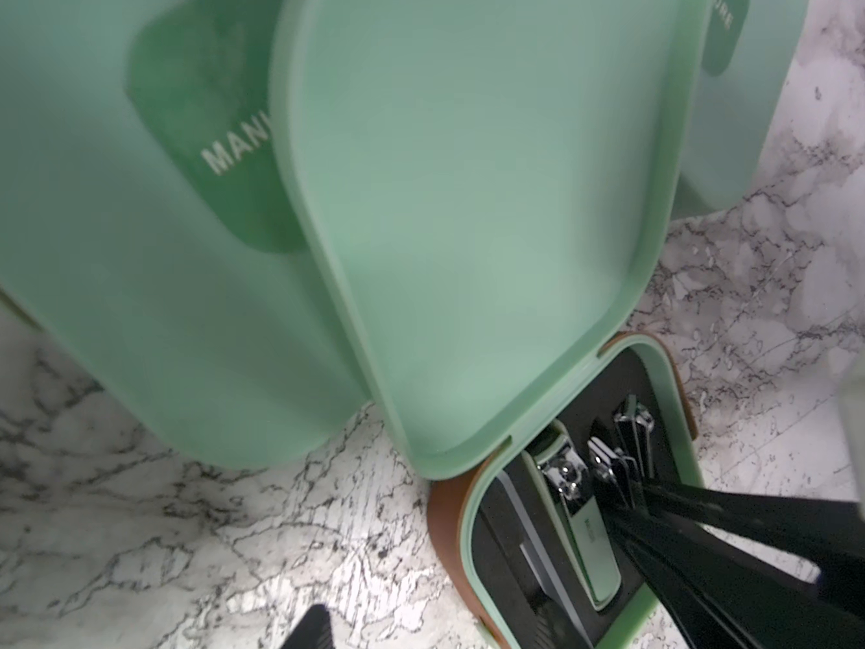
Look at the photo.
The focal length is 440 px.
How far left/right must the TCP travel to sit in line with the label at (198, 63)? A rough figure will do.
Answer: 4 centimeters left, roughly.
